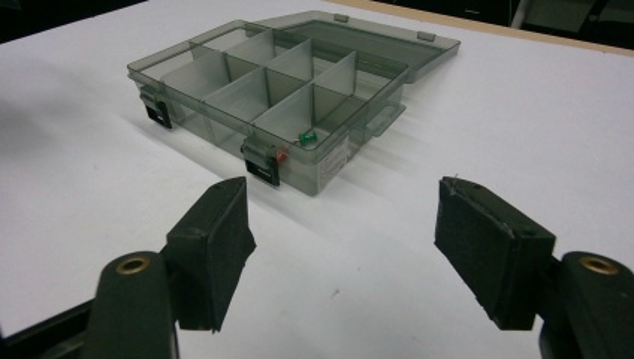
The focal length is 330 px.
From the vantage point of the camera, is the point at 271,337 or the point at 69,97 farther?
the point at 69,97

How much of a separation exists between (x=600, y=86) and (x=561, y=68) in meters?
0.039

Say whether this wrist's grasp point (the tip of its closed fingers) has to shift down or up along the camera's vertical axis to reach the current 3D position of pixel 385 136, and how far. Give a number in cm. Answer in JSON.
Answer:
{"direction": "up", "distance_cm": 4.2}

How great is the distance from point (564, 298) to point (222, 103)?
22.8 cm

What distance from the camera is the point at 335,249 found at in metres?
0.189

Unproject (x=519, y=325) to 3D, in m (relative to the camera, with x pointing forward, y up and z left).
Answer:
(0.073, -0.033, -0.046)

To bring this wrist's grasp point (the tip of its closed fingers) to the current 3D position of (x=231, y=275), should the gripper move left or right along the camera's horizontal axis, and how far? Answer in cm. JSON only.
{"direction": "left", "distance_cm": 3.0}

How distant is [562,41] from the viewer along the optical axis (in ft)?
1.339

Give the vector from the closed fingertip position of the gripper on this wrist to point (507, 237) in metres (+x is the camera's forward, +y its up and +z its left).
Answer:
(-0.044, -0.004, -0.032)

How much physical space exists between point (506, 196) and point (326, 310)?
0.141 metres

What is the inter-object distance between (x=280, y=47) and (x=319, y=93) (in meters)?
0.116

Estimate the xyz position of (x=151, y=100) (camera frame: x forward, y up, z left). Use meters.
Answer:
(0.252, 0.062, 0.128)

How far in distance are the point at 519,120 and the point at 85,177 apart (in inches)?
13.54

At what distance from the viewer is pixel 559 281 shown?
0.064 metres

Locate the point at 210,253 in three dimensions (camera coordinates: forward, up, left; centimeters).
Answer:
(6.9, -1.6, 2.2)

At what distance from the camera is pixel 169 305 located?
2.19 inches

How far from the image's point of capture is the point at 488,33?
395mm

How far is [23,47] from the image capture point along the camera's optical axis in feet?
1.303

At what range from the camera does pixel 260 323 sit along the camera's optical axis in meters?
0.160

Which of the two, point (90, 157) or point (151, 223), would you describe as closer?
point (151, 223)

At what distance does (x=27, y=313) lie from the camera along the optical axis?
165 millimetres

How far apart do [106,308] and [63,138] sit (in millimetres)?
281

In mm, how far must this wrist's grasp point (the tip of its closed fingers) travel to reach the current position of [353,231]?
89

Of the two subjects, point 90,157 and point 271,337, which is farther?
point 90,157

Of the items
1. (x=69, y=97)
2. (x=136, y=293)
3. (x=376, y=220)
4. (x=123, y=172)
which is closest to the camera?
(x=136, y=293)

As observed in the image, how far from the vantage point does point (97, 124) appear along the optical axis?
0.919ft

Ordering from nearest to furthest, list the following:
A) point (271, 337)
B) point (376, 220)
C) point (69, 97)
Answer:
1. point (271, 337)
2. point (376, 220)
3. point (69, 97)
